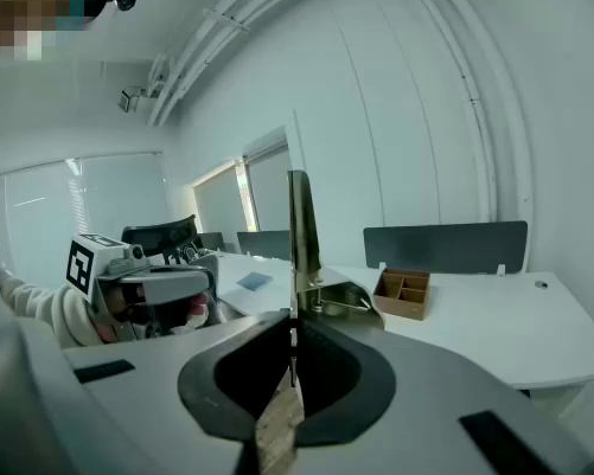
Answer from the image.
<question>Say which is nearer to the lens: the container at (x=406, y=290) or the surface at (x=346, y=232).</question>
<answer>The container at (x=406, y=290)</answer>
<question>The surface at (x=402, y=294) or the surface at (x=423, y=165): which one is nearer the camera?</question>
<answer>The surface at (x=402, y=294)</answer>
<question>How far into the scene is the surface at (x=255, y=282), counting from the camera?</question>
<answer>110.6 centimetres</answer>
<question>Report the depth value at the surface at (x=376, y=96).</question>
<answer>77.0 centimetres</answer>
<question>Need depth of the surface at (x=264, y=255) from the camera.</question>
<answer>152.6 centimetres</answer>
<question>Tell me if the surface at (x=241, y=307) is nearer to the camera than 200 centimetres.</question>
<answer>Yes</answer>
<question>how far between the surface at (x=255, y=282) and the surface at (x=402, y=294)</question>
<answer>82.3 centimetres</answer>
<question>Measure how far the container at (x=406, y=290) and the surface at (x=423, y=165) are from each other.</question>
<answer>63.1 centimetres</answer>
